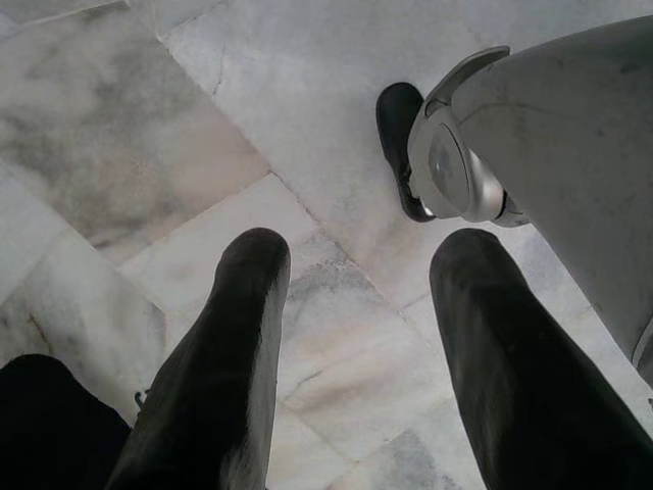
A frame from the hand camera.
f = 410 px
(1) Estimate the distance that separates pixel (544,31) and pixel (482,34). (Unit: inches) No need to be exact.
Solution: 3 in
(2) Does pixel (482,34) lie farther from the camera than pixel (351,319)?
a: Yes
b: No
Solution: b
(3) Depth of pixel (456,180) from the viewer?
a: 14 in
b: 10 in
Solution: b
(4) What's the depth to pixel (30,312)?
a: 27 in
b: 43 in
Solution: a
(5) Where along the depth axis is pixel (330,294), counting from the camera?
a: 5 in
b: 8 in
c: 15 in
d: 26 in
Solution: d
